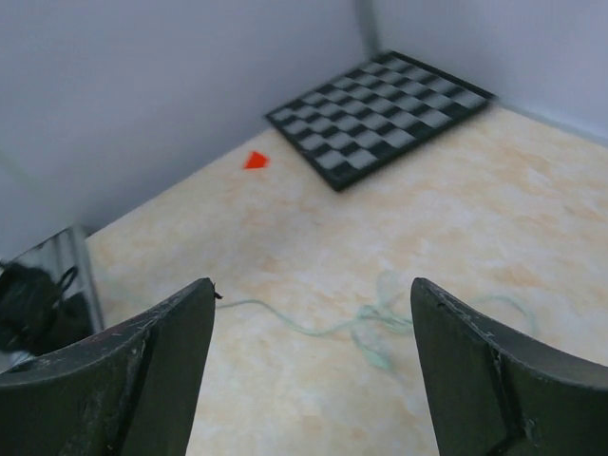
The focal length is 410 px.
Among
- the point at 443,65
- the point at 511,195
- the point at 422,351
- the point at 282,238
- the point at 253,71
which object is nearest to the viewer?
the point at 422,351

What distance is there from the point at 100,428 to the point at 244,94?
83.6cm

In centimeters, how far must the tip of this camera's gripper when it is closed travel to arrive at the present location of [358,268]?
39.0

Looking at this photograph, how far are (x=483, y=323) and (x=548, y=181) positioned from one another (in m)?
0.520

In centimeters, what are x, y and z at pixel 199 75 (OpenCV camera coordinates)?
(-19.7, -28.7, 78.4)

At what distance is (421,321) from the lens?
0.135 meters

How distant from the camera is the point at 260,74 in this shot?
0.840 meters

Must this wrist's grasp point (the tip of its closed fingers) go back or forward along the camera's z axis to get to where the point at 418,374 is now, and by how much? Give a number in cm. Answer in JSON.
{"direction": "forward", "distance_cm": 26.4}

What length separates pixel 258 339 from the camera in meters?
0.504

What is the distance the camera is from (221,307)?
558 millimetres

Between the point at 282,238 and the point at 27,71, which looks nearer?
the point at 282,238

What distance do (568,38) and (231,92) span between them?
58.2 cm

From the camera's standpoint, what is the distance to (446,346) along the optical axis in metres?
0.108

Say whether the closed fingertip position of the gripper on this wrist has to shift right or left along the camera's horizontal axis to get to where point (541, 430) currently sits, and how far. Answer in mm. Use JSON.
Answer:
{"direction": "right", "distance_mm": 34}

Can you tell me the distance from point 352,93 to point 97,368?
31.40 inches

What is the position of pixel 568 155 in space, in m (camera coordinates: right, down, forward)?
(0.369, -0.101, 0.551)

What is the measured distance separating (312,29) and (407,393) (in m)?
0.726

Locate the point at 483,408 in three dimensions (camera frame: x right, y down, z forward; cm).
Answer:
(3.8, 3.8, 8.4)

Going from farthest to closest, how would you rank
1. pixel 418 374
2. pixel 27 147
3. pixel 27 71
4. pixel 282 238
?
1. pixel 27 147
2. pixel 27 71
3. pixel 282 238
4. pixel 418 374

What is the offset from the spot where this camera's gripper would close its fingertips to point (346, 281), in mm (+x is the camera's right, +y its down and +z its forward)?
(51, 47, 374)

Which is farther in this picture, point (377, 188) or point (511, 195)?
point (377, 188)

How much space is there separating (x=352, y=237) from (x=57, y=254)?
551mm

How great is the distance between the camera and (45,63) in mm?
666

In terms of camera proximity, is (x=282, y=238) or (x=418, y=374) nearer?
(x=418, y=374)

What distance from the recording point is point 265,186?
2.348 feet

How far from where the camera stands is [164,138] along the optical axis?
0.815m

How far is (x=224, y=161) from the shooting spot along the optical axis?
812mm
